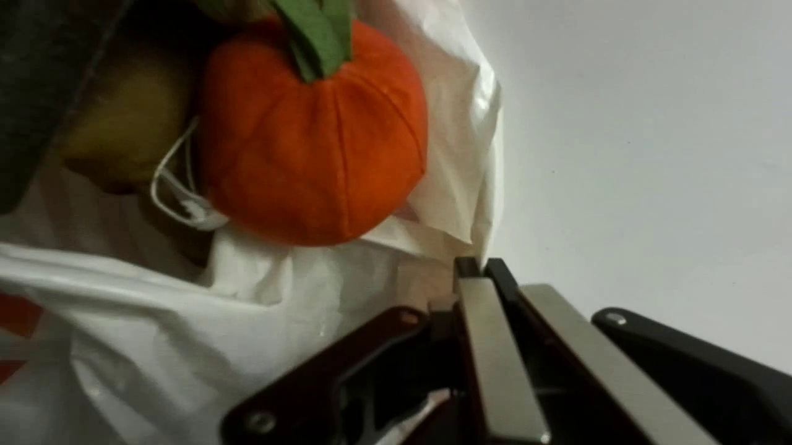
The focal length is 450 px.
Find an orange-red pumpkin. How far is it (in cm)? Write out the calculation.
Location: (312, 146)
Edges: (198, 131), (427, 133)
Apparent size = sqrt((427 - 198)^2 + (133 - 131)^2) = 229 px
True size: about 7.2 cm
Distance from the camera = focal length * true size / apparent size = 450 * 7.2 / 229 = 14.1 cm
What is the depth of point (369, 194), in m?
0.144
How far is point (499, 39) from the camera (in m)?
0.175
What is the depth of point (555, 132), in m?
0.182
